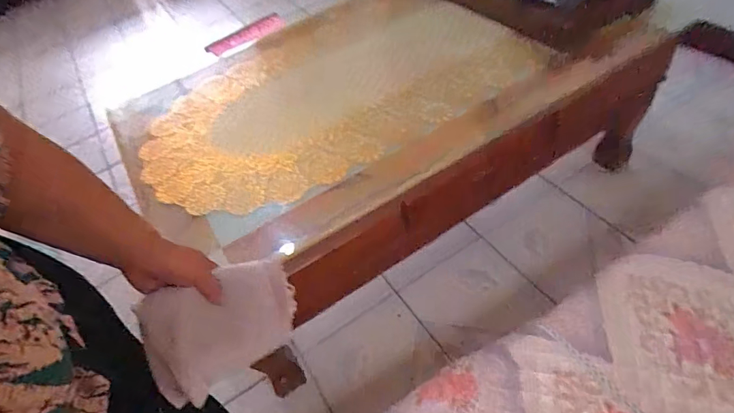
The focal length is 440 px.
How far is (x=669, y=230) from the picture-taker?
77.7cm

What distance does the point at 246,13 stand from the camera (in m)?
2.65

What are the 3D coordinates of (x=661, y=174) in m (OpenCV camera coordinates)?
(0.847, -0.091, 1.264)

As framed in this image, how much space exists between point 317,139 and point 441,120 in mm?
257

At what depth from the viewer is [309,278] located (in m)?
0.83

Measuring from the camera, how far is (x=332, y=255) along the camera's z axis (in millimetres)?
824

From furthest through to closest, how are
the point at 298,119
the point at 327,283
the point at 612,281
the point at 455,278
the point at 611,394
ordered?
the point at 455,278 → the point at 298,119 → the point at 327,283 → the point at 612,281 → the point at 611,394

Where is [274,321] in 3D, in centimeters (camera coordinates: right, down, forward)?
(-12.7, 15.7, 60.5)

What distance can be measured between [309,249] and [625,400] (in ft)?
1.72

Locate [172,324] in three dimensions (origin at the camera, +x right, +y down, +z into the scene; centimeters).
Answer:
(-23.2, 14.1, 53.0)

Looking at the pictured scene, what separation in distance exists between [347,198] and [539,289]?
0.58 m

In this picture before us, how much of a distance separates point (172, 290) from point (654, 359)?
2.186 ft

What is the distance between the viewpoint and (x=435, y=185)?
84.9cm

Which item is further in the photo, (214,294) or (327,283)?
(327,283)

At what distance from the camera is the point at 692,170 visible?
1.25 m

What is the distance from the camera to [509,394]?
640 millimetres

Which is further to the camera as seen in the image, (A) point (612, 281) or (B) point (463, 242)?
(B) point (463, 242)

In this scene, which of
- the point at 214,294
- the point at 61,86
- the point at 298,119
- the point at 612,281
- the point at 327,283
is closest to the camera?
the point at 214,294

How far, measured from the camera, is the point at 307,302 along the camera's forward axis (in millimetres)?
871

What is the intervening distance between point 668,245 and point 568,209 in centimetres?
38.5

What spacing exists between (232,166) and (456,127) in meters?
0.47

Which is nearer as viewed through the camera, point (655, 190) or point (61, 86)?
point (655, 190)

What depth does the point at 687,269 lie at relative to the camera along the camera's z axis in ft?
2.34
